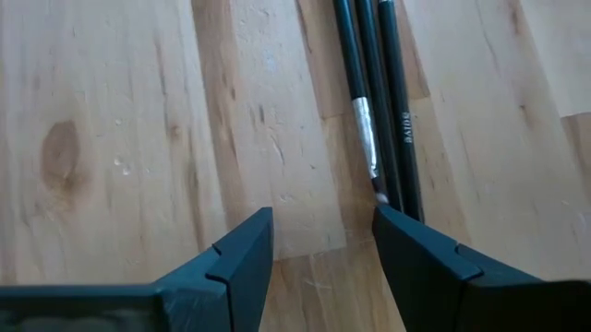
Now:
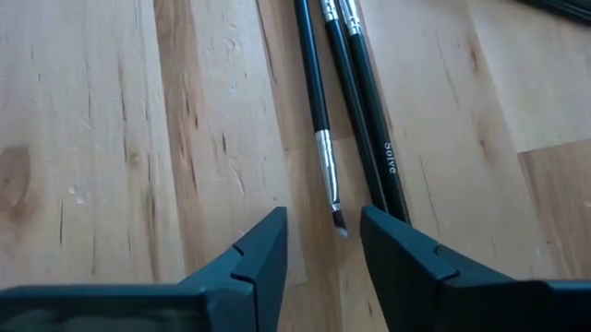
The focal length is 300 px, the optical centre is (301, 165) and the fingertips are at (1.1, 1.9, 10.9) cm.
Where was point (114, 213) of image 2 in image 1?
[158, 183]
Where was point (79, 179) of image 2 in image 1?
[124, 151]
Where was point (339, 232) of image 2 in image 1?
[379, 198]
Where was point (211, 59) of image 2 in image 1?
[246, 31]
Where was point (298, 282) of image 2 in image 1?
[337, 247]
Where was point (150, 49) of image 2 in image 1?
[185, 25]
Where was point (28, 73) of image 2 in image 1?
[68, 49]
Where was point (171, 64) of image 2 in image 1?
[207, 37]
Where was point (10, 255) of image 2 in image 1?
[65, 224]
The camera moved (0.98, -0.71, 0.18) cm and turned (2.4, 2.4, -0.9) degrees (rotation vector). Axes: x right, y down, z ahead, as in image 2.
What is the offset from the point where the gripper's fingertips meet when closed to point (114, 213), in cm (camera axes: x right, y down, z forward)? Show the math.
Match in image 1: (158, 183)
Lens distortion: small
With the camera's turn undone = (158, 183) rotated by (-2.4, -2.4, 0.9) degrees = (141, 194)
Parallax in x = 141 - 114 = 27 px
Pixels from centre = 141 - 301 = -160 px
Depth = (focal length * move right - pixels from centre * move ahead) / parallax = (300 * 0.98 - (-160) * 0.18) / 27 = (294 - (-28.8)) / 27 = 322.8 / 27 = 12.0 cm
Right of the camera = (x - centre x) * depth / focal length = (114 - 301) * 12.0 / 300 = -7.5 cm
Down from the camera = (y - centre y) * depth / focal length = (213 - 165) * 12.0 / 300 = 1.9 cm
From the fingertips = (right, down, depth) - fingertips = (-7.5, 1.9, 12.0) - (1.1, 1.9, 10.9) = (-8.6, 0.0, 1.1) cm
Between the fingers? no
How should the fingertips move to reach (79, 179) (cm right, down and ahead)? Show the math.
Match in image 1: (124, 151)
Lens distortion: small
With the camera's turn undone = (124, 151) rotated by (-2.4, -2.4, 0.9) degrees = (107, 160)
Parallax in x = 107 - 79 = 28 px
Pixels from centre = 107 - 301 = -194 px
Depth = (focal length * move right - pixels from centre * move ahead) / parallax = (300 * 0.98 - (-194) * 0.18) / 28 = (294 - (-34.92)) / 28 = 328.92 / 28 = 11.7 cm
Right of the camera ≈ -8.8 cm
Down from the camera ≈ 0.5 cm
From the fingertips = (right, down, depth) - fingertips = (-8.8, 0.5, 11.7) - (1.1, 1.9, 10.9) = (-9.9, -1.4, 0.8) cm
Between the fingers? no
